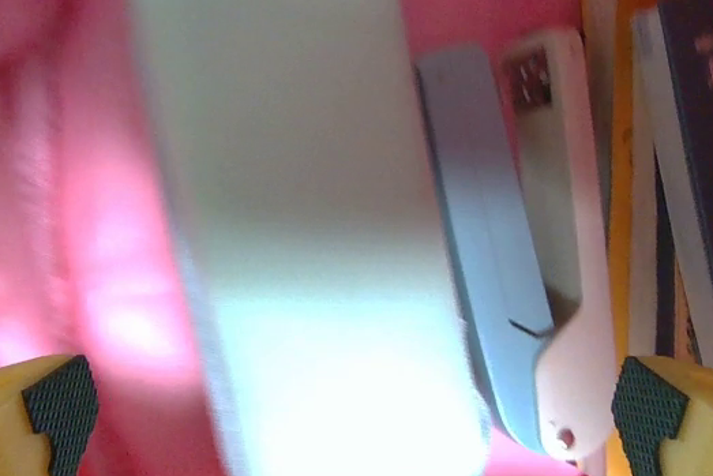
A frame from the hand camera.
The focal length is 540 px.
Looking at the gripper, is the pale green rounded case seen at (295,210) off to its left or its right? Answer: Left
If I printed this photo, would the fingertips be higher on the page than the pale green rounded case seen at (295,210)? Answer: No
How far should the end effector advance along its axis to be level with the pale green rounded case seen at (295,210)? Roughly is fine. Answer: About 4 centimeters
